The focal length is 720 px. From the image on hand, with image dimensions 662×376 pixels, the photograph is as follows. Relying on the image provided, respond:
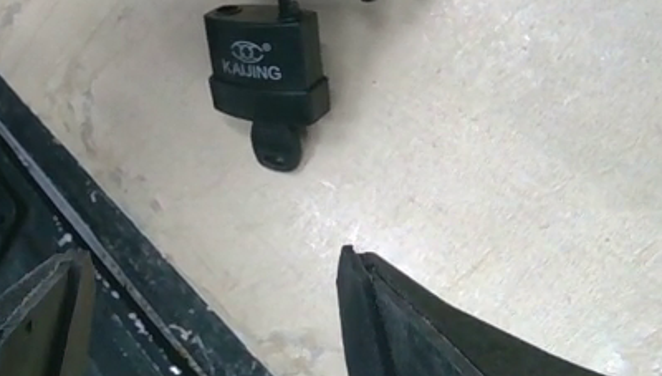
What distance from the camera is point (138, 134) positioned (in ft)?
1.313

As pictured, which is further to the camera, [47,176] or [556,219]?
[47,176]

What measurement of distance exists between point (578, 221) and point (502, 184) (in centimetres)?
3.1

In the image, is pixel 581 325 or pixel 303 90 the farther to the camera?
pixel 303 90

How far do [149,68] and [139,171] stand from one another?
0.193ft

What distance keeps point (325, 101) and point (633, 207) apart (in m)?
0.127

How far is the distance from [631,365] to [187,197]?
0.707 ft

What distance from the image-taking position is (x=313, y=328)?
34.1cm

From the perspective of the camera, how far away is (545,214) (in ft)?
0.957

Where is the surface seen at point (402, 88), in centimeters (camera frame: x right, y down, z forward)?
(3.1, -4.4, 32.0)

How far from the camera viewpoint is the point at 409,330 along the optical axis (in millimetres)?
97

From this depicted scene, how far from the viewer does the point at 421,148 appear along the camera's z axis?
31.6 centimetres

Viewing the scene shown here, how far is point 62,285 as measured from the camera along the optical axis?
0.362 feet

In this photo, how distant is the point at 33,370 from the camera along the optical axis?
94 millimetres

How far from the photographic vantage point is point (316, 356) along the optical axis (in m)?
0.339

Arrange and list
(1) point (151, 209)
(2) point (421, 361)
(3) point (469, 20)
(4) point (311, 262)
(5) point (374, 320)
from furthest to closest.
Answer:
(1) point (151, 209), (4) point (311, 262), (3) point (469, 20), (5) point (374, 320), (2) point (421, 361)

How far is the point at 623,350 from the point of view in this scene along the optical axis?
279mm

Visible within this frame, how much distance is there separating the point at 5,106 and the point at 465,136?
1.050 ft

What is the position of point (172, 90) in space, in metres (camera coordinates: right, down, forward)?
(-0.087, -0.054, 0.387)

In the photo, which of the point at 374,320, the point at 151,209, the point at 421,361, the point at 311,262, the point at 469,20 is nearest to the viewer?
the point at 421,361

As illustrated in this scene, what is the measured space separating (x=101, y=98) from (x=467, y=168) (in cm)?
22.6

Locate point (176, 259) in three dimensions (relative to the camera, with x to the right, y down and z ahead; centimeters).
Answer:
(-8.3, 3.8, 38.4)
